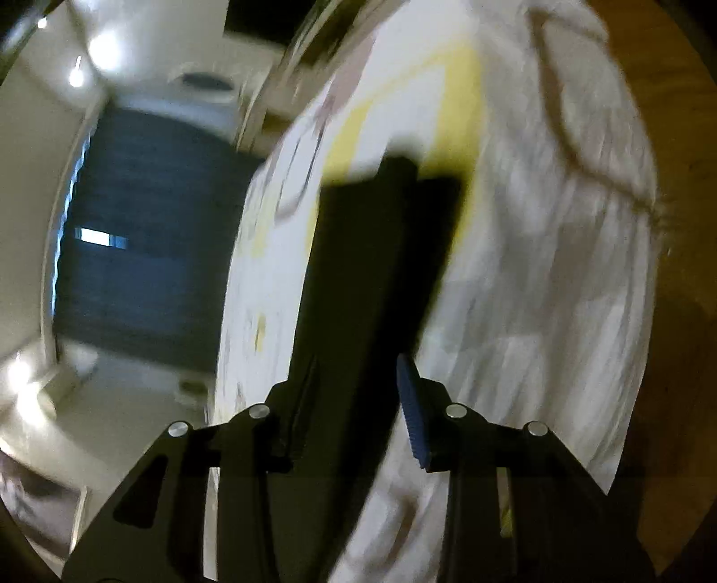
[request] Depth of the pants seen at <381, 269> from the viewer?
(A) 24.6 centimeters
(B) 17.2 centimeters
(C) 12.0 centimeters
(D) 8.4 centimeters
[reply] (B)
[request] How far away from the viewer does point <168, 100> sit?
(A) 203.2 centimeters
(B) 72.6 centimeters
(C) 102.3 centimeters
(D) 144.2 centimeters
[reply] (A)
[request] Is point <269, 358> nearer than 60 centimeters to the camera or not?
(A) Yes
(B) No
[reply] (A)
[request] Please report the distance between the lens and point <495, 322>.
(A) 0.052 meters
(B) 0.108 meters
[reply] (B)
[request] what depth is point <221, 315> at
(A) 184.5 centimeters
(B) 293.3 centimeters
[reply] (B)
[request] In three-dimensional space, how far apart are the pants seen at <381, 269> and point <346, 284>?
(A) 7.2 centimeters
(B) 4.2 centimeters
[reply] (B)
